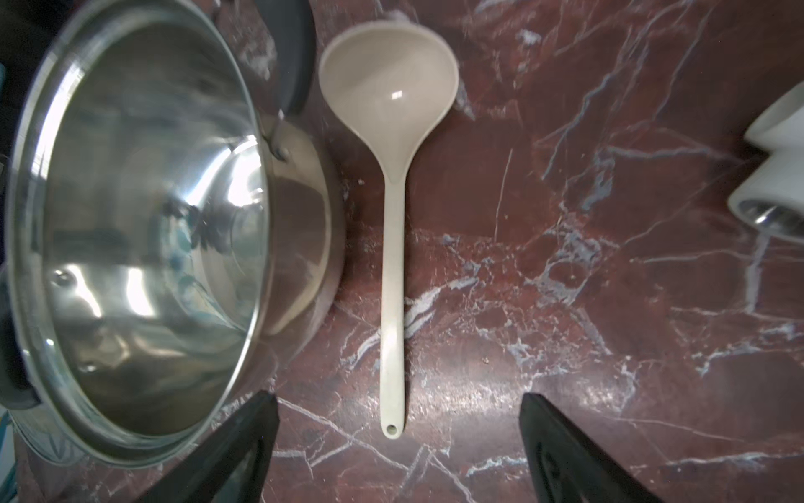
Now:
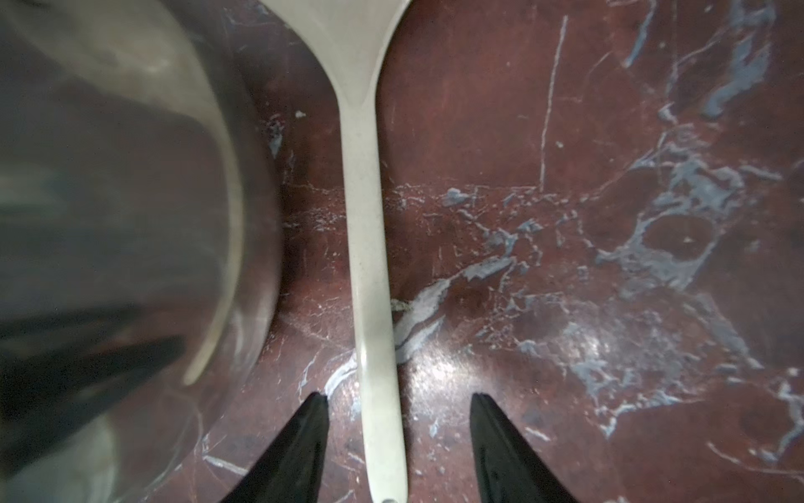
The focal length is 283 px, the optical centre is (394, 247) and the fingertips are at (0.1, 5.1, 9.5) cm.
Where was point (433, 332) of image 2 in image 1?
[428, 320]
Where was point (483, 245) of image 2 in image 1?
[461, 269]
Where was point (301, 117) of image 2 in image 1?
[361, 184]
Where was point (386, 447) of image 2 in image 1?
[393, 388]
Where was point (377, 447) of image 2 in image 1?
[388, 387]
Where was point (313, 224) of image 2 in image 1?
[361, 246]
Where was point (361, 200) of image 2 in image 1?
[392, 236]
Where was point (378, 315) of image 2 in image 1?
[395, 305]
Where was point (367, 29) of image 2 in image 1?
[404, 144]
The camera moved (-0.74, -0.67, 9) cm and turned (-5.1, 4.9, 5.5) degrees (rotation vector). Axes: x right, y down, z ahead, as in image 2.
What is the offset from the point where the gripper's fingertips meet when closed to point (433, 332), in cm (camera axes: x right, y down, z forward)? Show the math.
In image 1: (428, 320)
Lens distortion: small
Without the rotation = (428, 320) rotated by (5.1, -4.9, -5.5) degrees = (409, 291)
Parallax in y = 291 - 332 = -41 px
Pixels from centre = 291 - 247 = 44 px
Depth = (focal length * move down - pixels from centre * move ahead) / parallax = (283 * (-0.67) - 44 * 9) / (-41) = (-189.61 - 396) / (-41) = -585.61 / (-41) = 14.3 cm
Right of the camera ~ 2.0 cm
Down from the camera ~ 4.0 cm
From the fingertips = (right, down, depth) - fingertips = (2.0, 4.0, 14.3) - (0.1, 5.1, 9.5) = (1.9, -1.1, 4.8) cm
Between the fingers? no
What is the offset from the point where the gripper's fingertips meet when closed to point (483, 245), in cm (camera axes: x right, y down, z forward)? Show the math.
In image 1: (461, 269)
Lens distortion: small
Without the rotation = (461, 269) rotated by (5.1, -4.9, -5.5) degrees = (436, 238)
Parallax in x = 436 - 483 = -47 px
Pixels from centre = 436 - 394 = 42 px
Depth = (focal length * move right - pixels from centre * move ahead) / parallax = (283 * (-0.74) - 42 * 9) / (-47) = (-209.42 - 378) / (-47) = -587.42 / (-47) = 12.5 cm
Right of the camera = (x - centre x) * depth / focal length = (483 - 394) * 12.5 / 283 = 3.9 cm
Down from the camera = (y - centre y) * depth / focal length = (245 - 247) * 12.5 / 283 = -0.1 cm
From the fingertips = (right, down, depth) - fingertips = (3.9, -0.1, 12.5) - (0.1, 5.1, 9.5) = (3.8, -5.2, 3.0) cm
Between the fingers? no
